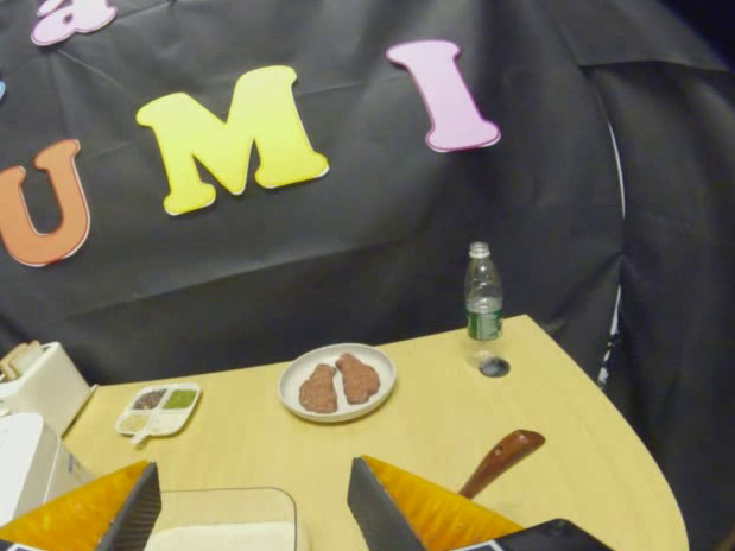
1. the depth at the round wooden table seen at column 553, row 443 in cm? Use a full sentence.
From where the picture was taken, the round wooden table seen at column 553, row 443 is about 43.2cm away.
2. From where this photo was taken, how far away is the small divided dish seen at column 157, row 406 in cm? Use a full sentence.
By my estimate, the small divided dish seen at column 157, row 406 is 60.4cm from the camera.
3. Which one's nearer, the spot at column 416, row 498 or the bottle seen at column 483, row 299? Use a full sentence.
Checking the spot at column 416, row 498 against the bottle seen at column 483, row 299, the one with less depth is the spot at column 416, row 498.
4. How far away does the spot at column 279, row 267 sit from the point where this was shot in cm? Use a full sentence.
The distance from the camera to the spot at column 279, row 267 is 80.3cm.
